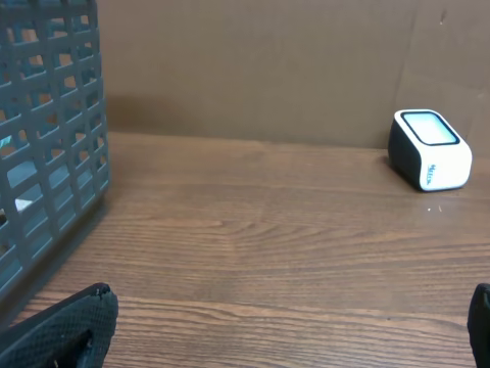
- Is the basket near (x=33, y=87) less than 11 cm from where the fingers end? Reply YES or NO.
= NO.
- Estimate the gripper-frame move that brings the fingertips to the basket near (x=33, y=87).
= Left 18.9 cm / up 3.0 cm / forward 17.9 cm.
